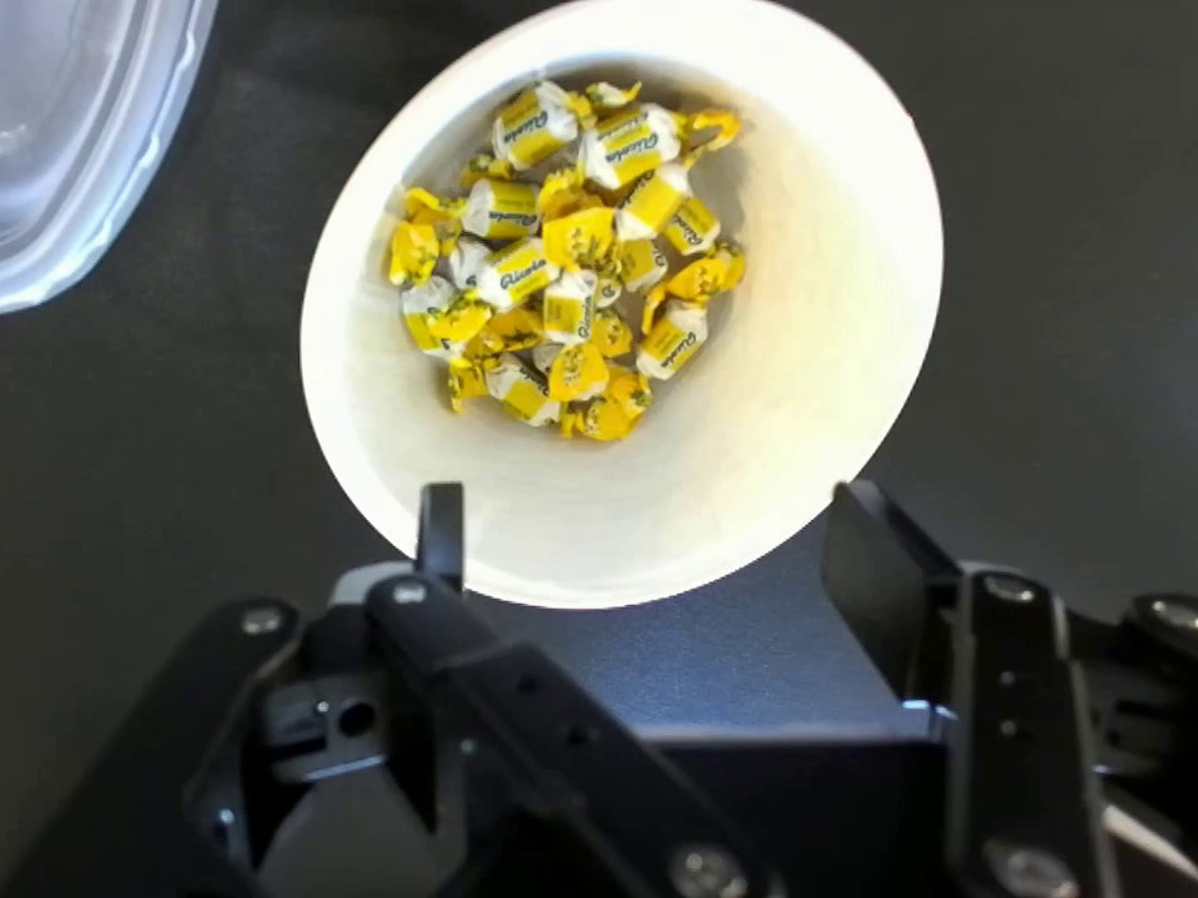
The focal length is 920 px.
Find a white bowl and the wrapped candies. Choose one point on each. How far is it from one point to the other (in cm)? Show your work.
White bowl: pixel (819, 286), depth ~ 26.1 cm
Wrapped candies: pixel (583, 237), depth ~ 25.3 cm
Gap in the image plane ~ 6.9 cm
Depth gap = 26.1 - 25.3 = 0.8 cm
Straight-line distance = sqrt(gap in the image plane**2 + depth gap**2) = sqrt(6.9**2 + 0.8**2) = 6.9 cm
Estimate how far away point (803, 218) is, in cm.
25.8
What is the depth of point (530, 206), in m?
0.255
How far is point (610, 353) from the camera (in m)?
0.287
